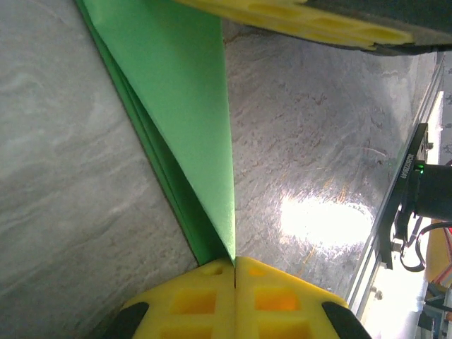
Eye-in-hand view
Determine if the green sheet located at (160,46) is positioned left of the end effector. True or false? True
In this wrist-cam shot, should you move up or down to point straight at the green sheet? Tell me briefly. Camera frame says up.
